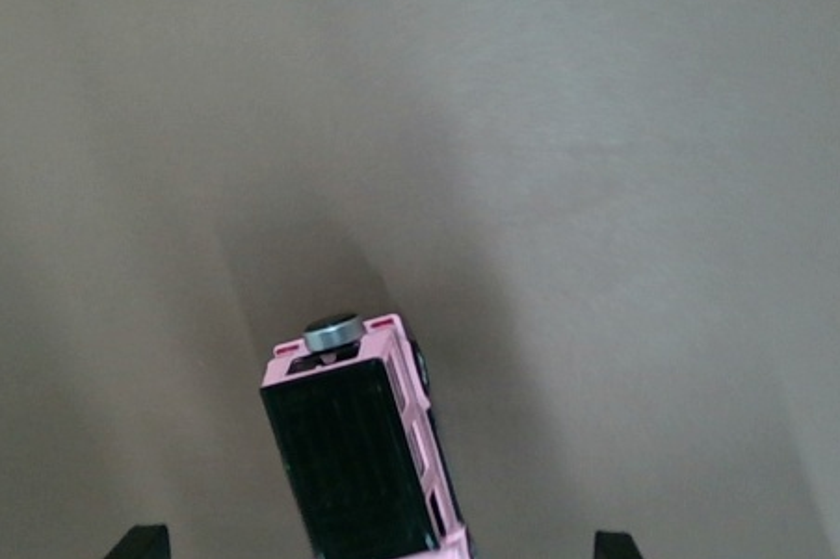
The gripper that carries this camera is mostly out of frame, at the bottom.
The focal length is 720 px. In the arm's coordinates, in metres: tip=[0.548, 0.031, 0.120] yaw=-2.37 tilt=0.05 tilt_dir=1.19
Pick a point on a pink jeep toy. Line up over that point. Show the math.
Pink jeep toy: pixel (346, 385)
Where the gripper would land: (406, 457)
Gap right in the image ≈ -0.018 m
Gap up in the image ≈ 0.023 m
Image right, in the arm's axes = (cos(yaw), sin(yaw)) = (cos(-2.37), sin(-2.37)) = (-0.717, -0.697)
Image up, in the arm's axes = (-sin(yaw), cos(yaw)) = (0.697, -0.717)
Move = gap right · image right + gap up · image up = -0.018 · (-0.717, -0.697) + 0.023 · (0.697, -0.717) = (0.029, -0.004) m
New position = tip + move = (0.548, 0.031) + (0.029, -0.004) = (0.577, 0.027) m
Distance to move = √(0.029² + (-0.004)²) = 0.029 m
Lined up to begin with (within 0.02 m)? 0.029 ≥ 0.02, so no
